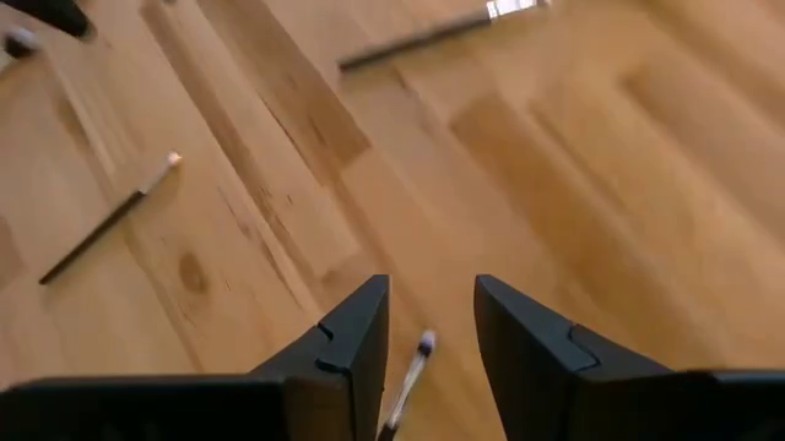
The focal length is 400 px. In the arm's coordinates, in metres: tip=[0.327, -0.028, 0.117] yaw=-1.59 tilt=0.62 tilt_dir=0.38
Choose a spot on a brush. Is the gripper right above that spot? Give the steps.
Brush: pixel (409, 376)
Spot straight below the gripper: (475, 298)
Error right in the image ≈ -0.038 m
Error up in the image ≈ -0.044 m
Image right, in the arm's axes = (cos(yaw), sin(yaw)) = (cos(-1.59), sin(-1.59)) = (-0.019, -1.000)
Image up, in the arm's axes = (-sin(yaw), cos(yaw)) = (1.000, -0.019)
Move = error right × image right + error up × image up = -0.038 × (-0.019, -1.000) + (-0.044) × (1.000, -0.019) = (-0.043, 0.039) m
Target = tip + move = (0.327, -0.028) + (-0.043, 0.039) = (0.284, 0.011) m
Distance to move = √((-0.043)² + 0.039²) = 0.058 m
Lined up (within 0.02 m)? 0.058 ≥ 0.02, so no
